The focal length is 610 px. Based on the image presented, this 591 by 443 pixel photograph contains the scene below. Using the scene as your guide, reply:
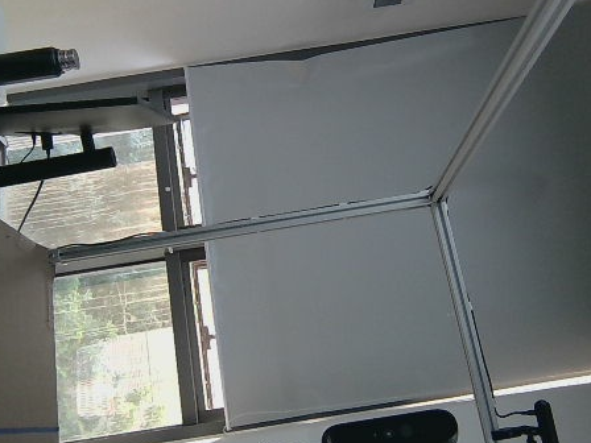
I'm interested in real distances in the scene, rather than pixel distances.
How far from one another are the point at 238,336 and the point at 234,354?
74mm

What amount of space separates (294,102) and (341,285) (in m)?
0.931

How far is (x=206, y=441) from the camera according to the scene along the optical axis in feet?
7.532

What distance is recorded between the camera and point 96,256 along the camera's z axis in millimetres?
1406

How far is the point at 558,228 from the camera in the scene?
2715 mm

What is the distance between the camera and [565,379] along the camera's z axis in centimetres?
251.9

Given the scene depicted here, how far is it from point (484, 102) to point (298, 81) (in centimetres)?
206.6

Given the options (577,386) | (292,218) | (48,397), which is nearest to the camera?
(48,397)

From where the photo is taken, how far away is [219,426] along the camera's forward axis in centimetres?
252.6

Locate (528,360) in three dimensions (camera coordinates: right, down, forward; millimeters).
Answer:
(964, 578, 2547)

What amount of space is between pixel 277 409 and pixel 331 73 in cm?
160.4

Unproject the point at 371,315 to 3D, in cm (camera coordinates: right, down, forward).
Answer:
(32.4, 40.4, 261.6)

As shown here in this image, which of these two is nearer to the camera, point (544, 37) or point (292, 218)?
point (544, 37)

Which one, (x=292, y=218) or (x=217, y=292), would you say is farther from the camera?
(x=217, y=292)

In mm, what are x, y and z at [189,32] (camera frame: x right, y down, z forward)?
(-477, -849, 2764)

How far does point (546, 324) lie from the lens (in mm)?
2589

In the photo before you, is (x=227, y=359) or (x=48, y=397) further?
(x=227, y=359)

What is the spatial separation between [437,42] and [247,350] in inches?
69.16

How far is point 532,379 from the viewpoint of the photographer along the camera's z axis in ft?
8.278

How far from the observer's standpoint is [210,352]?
265.0cm

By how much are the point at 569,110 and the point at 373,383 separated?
5.102 feet

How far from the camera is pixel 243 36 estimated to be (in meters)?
2.862

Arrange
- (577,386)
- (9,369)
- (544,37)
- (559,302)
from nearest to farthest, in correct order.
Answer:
(544,37) < (9,369) < (577,386) < (559,302)
